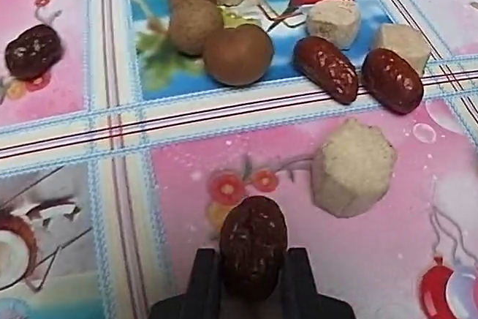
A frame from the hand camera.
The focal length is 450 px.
(1) Supposing the image were spun a quarter turn four times, would the lone date at (33, 51) lie to the right or left of the dark red date at (253, 247)?
Solution: left
(2) If x increases rightward in the image, is the image x of the lone date at (33, 51) minus the image x of the dark red date at (253, 247) negative or positive?
Solution: negative
